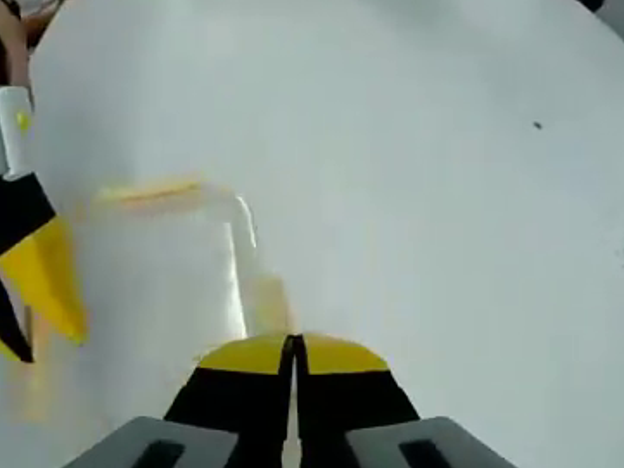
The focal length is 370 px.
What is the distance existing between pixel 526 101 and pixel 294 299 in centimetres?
34.9

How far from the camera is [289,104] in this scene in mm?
316

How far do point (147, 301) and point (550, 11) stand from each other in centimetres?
85.2

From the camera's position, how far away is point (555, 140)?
0.33m

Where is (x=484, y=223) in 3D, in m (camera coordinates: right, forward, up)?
(0.138, 0.270, 0.004)

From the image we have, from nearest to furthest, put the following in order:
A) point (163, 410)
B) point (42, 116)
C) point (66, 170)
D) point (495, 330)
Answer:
point (163, 410), point (495, 330), point (66, 170), point (42, 116)

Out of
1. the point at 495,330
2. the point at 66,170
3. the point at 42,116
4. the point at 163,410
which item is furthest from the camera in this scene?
the point at 42,116

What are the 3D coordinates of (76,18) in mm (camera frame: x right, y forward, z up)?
(-347, 388, 307)

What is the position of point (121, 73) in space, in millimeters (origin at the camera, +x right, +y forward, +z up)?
(-203, 325, 167)

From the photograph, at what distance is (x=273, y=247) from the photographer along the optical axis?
247 mm

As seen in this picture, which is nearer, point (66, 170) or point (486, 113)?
point (66, 170)

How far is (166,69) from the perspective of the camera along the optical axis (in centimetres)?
33.0

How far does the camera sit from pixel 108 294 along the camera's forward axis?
0.715 ft

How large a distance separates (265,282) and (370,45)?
0.983 feet

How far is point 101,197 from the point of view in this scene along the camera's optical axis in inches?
9.93

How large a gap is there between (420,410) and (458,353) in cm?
4.5

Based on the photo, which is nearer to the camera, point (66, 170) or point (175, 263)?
point (175, 263)

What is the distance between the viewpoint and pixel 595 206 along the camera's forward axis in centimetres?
28.9

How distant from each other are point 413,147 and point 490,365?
0.19 m

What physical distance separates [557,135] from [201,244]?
1.246 feet

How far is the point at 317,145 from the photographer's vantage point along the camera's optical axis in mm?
294

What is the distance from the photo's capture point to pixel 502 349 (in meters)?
0.22

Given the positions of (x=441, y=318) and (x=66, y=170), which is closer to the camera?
(x=441, y=318)
